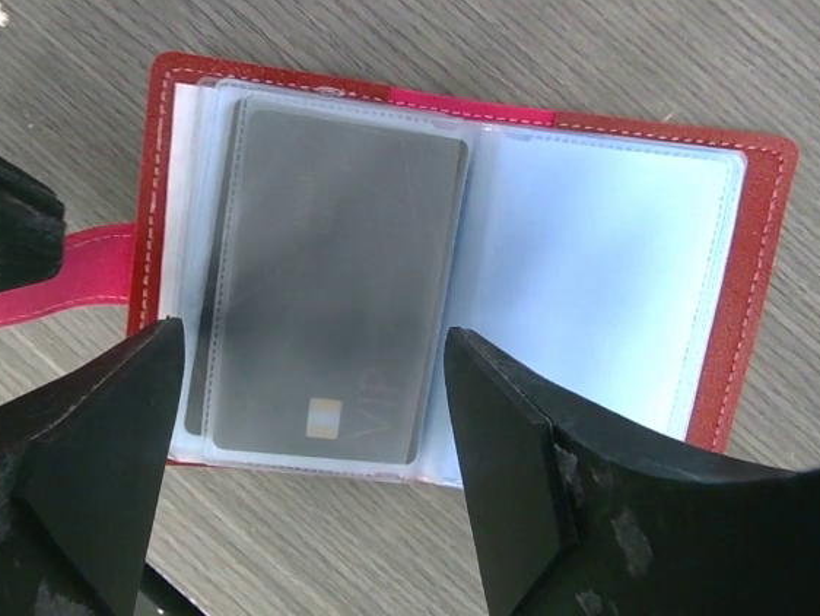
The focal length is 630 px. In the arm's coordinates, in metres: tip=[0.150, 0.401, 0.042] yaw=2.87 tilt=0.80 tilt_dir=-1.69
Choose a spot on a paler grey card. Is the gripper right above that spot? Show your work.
Paler grey card: pixel (345, 186)
Where the gripper would land: (312, 333)
Gap right in the picture: about 0.009 m
Gap up in the picture: about 0.036 m
Picture right, in the arm's axes = (cos(yaw), sin(yaw)) = (cos(2.87), sin(2.87)) = (-0.963, 0.268)
Picture up, in the arm's axes = (-sin(yaw), cos(yaw)) = (-0.268, -0.963)
Move = gap right * picture right + gap up * picture up = 0.009 * (-0.963, 0.268) + 0.036 * (-0.268, -0.963) = (-0.018, -0.032) m
Target = tip + move = (0.150, 0.401) + (-0.018, -0.032) = (0.132, 0.369) m
Distance to move = sqrt((-0.018)^2 + (-0.032)^2) = 0.037 m
Lined up (within 0.02 m)? 0.037 >= 0.02, so no
